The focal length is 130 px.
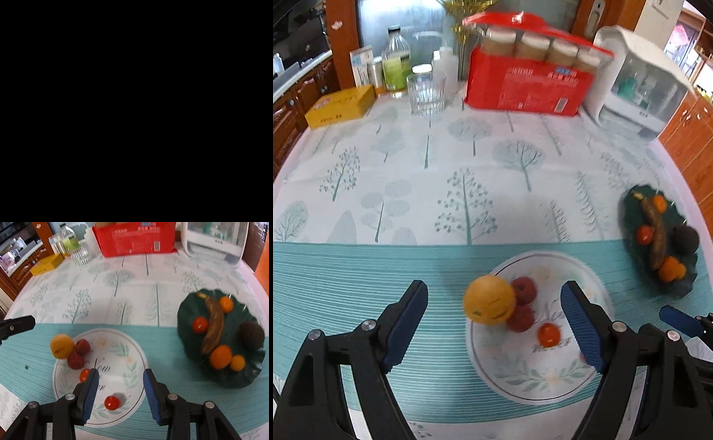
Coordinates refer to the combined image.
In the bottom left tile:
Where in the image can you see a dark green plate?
(233, 378)

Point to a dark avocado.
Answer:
(251, 336)

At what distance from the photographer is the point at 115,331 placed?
274 millimetres

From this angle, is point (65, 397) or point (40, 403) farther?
point (40, 403)

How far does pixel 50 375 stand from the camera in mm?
232

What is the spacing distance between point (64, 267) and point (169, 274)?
45.0cm

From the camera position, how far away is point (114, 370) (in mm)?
231

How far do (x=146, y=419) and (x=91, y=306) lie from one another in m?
0.287

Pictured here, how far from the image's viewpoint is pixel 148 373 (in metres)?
0.110

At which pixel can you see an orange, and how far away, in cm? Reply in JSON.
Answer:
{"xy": [61, 348], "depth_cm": 21.4}

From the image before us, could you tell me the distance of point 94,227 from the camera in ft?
1.073

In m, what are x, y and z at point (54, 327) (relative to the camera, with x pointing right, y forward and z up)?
(-0.213, 0.300, 0.012)

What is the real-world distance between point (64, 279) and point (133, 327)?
0.356 metres

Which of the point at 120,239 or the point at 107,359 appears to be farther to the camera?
the point at 120,239

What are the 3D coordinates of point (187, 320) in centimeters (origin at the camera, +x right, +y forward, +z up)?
(10.8, 24.8, 2.2)

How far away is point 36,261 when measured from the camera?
3.665 feet

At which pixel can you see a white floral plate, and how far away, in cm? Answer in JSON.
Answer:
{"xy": [120, 349], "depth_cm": 25.2}

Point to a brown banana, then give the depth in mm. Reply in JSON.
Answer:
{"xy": [213, 323], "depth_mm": 220}

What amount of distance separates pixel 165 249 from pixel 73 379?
1.667 ft

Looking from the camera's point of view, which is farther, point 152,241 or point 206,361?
point 152,241

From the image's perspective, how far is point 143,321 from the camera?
0.281 metres

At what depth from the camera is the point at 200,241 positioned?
0.330m
